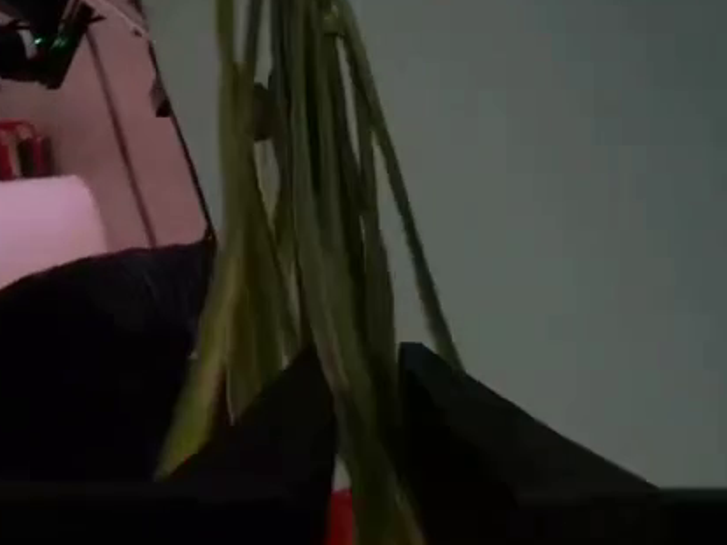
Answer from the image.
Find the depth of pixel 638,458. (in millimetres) ~314 millimetres
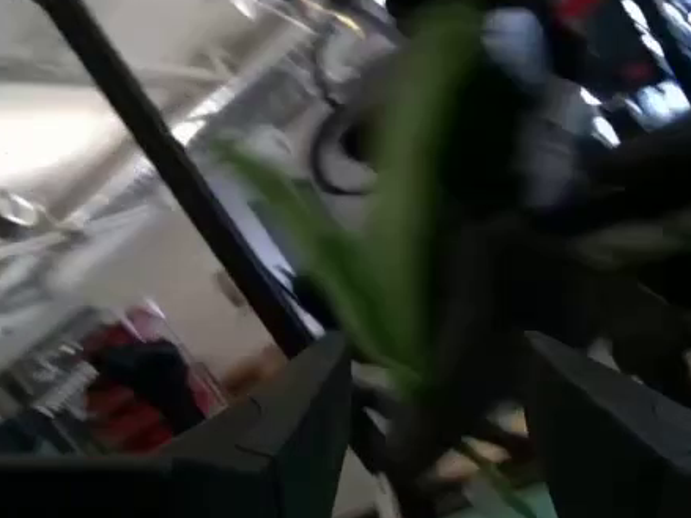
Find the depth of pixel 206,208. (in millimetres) ~625 millimetres
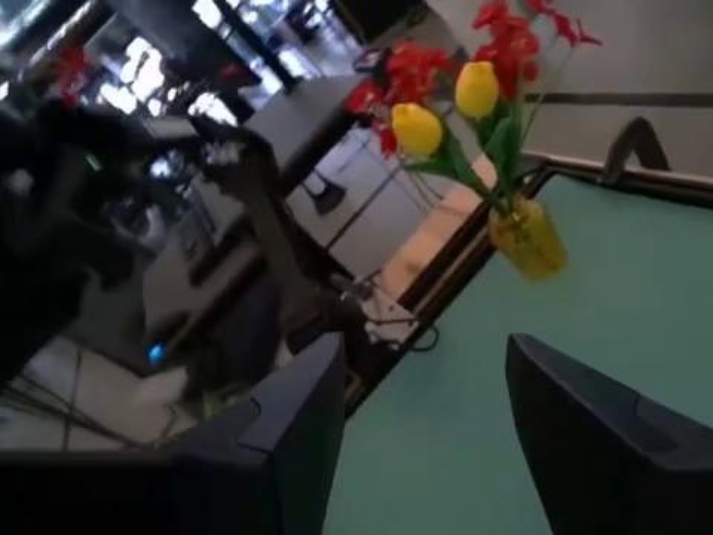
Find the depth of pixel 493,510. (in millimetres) ~445 millimetres
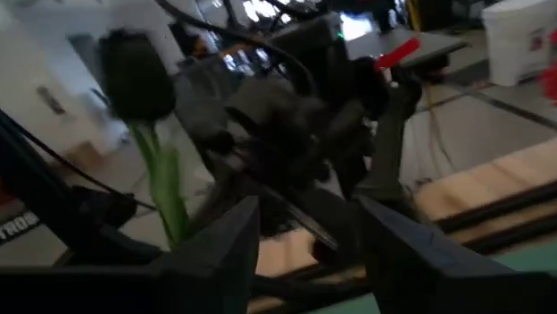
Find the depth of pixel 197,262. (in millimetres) ~60 millimetres
